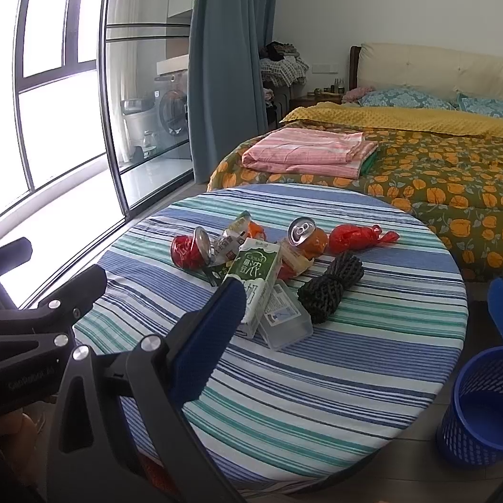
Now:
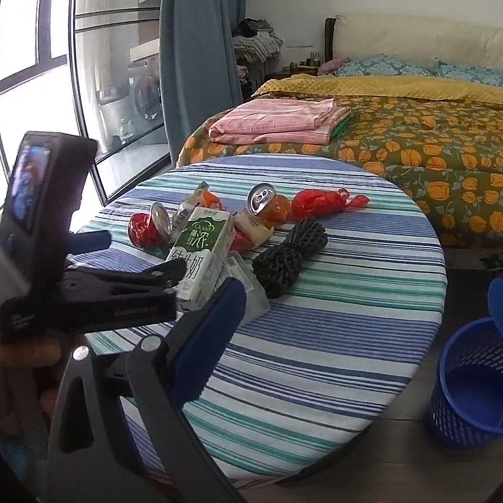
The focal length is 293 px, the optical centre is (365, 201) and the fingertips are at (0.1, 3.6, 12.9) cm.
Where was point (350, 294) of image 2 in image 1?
[385, 322]
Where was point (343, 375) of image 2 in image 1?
[379, 391]
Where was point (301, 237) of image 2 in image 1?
[341, 270]
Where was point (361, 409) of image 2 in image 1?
[395, 419]
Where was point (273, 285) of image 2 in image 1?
[318, 312]
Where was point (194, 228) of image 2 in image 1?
[246, 258]
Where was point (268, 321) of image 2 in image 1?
[312, 343]
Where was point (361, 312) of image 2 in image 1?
[395, 338]
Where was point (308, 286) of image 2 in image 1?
[348, 314]
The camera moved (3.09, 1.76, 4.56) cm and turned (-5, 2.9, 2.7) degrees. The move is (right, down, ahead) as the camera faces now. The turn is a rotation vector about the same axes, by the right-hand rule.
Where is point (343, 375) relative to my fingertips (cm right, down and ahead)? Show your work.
Same point in image 1: (379, 391)
Lens distortion: too large to triangulate
Depth by eye ≈ 23.3 cm
Right of the camera ≈ -2.0 cm
Down from the camera ≈ 15.9 cm
Offset = (right, down, depth) - fingertips = (-2.0, 15.9, 23.3) - (0.1, 3.6, 12.9) = (-2.1, 12.3, 10.4) cm
Is that point where the fingertips would close? no
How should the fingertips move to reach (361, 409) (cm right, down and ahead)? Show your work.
Same point in image 1: (395, 419)
Lens distortion: too large to triangulate
Depth by eye ≈ 20.3 cm
Right of the camera ≈ -0.3 cm
Down from the camera ≈ 17.7 cm
Offset = (right, down, depth) - fingertips = (-0.3, 17.7, 20.3) - (0.1, 3.6, 12.9) = (-0.4, 14.1, 7.4) cm
Is that point where the fingertips would close? no
